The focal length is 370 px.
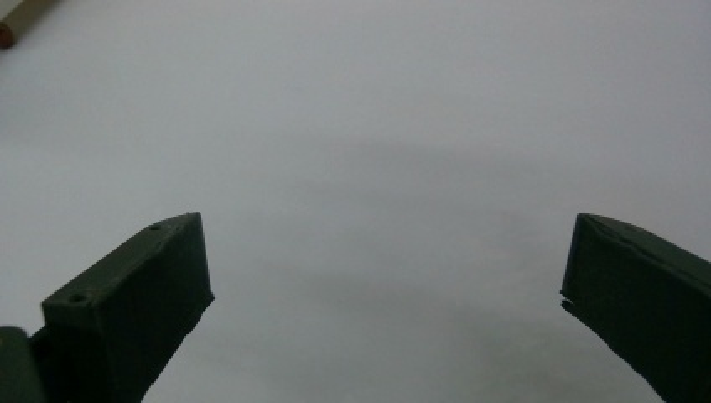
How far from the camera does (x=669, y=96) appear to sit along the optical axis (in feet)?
0.564

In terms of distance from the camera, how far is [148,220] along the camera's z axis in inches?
6.51

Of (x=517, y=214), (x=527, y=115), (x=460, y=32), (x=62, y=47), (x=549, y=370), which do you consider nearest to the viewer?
(x=549, y=370)

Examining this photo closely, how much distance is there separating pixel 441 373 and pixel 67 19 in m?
0.336

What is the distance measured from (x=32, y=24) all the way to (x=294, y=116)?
0.755 feet

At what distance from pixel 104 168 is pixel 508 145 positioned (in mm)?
199

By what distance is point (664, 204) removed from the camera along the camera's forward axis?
144 millimetres

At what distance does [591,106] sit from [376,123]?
0.103 m

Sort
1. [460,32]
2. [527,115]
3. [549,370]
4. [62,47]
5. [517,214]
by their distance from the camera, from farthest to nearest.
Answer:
[62,47]
[460,32]
[527,115]
[517,214]
[549,370]

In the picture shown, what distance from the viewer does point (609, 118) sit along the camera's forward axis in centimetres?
16.9

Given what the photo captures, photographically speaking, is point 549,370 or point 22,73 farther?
point 22,73

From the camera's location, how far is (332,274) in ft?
0.471

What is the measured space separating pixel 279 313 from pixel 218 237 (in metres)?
0.045

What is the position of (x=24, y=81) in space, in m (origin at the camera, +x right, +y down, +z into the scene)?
(-0.209, -0.076, 0.229)

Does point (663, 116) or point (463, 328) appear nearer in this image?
point (463, 328)

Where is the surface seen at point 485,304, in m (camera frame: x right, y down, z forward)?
(0.047, 0.037, 0.131)

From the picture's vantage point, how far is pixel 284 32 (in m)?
0.229

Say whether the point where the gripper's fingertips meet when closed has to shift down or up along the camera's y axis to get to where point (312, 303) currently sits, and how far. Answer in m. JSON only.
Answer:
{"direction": "down", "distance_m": 0.032}

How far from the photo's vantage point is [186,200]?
6.66 inches

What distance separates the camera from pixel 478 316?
0.425ft

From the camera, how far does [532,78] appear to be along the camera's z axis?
0.186 metres

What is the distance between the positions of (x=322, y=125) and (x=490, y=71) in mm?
93

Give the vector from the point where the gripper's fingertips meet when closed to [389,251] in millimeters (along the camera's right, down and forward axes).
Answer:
(5, 13, 34)

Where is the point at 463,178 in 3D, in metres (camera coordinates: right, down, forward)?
(0.048, -0.010, 0.160)

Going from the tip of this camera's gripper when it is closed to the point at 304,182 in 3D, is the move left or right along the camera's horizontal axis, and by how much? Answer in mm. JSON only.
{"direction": "left", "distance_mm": 32}

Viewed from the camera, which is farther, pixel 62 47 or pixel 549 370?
pixel 62 47

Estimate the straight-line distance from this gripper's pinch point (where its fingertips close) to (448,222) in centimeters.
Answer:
4.8
